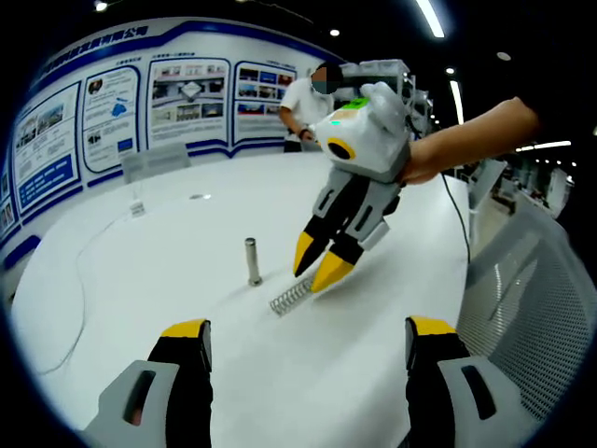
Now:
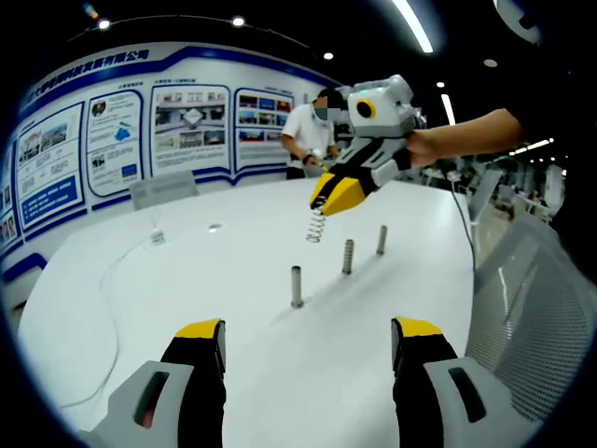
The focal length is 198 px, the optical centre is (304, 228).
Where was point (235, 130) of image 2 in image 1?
[234, 102]
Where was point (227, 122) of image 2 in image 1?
[226, 95]
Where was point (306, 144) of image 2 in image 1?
[303, 117]
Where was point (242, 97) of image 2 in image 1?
[242, 70]
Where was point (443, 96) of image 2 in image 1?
[452, 83]
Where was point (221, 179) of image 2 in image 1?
[218, 152]
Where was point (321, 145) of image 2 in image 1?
[318, 118]
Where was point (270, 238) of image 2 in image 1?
[248, 209]
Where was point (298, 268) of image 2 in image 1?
[253, 240]
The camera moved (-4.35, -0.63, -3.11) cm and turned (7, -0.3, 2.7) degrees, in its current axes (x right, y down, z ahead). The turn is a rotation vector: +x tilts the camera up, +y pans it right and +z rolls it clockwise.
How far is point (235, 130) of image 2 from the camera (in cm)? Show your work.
Same point in image 1: (234, 102)
Lens distortion: too large to triangulate
Depth: about 207.5 cm
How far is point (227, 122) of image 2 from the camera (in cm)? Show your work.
Same point in image 1: (226, 95)
Lens distortion: too large to triangulate
Depth: about 196.2 cm
